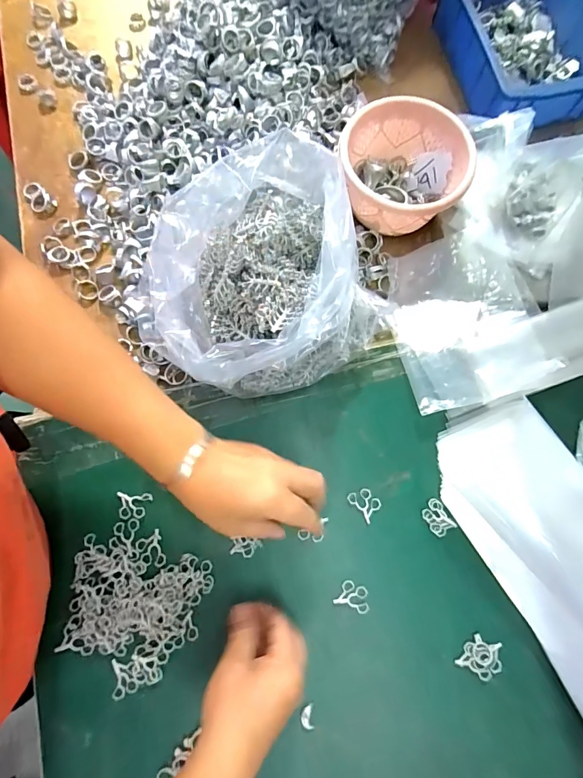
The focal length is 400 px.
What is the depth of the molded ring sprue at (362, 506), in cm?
42.2
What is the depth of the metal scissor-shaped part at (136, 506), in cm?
41.0
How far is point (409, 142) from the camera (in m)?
0.435
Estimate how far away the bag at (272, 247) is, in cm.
39.0
